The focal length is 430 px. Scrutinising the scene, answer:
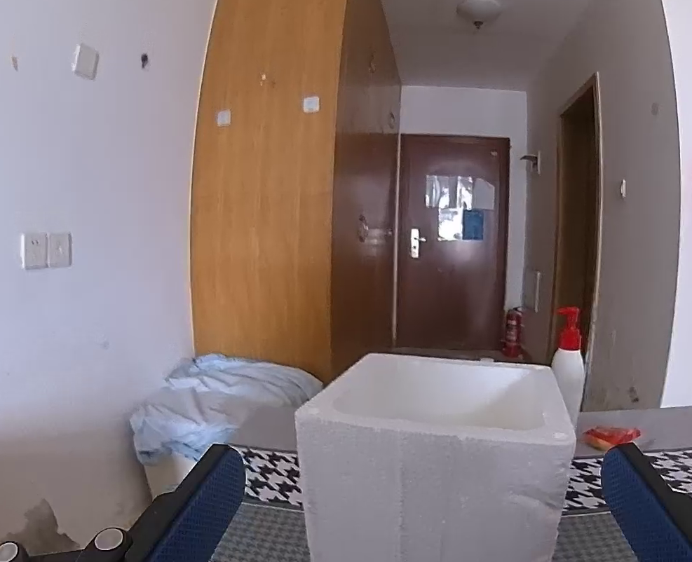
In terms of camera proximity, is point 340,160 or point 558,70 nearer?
point 340,160

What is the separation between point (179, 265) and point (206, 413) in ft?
2.020

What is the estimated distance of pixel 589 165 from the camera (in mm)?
2417

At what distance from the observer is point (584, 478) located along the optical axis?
0.422 meters

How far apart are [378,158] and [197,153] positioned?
1347 millimetres

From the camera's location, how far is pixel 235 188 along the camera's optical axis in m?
1.619

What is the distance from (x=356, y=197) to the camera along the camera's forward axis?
2.028 m

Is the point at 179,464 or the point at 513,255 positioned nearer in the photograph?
the point at 179,464

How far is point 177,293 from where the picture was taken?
158.4 centimetres

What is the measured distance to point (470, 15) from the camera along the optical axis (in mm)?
2363

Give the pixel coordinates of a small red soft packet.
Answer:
(611,435)

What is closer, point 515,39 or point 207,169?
point 207,169

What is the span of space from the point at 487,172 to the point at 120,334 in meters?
3.468

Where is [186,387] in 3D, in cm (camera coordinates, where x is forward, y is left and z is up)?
(144.5, 58.3, -36.2)

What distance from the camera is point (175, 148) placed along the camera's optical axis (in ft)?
4.949

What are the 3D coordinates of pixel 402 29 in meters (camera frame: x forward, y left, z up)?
(2.747, -0.331, 1.835)

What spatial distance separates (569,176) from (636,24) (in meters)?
1.345

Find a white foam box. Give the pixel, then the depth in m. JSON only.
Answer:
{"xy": [436, 486], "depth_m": 0.241}

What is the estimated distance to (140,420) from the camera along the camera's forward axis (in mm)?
1214
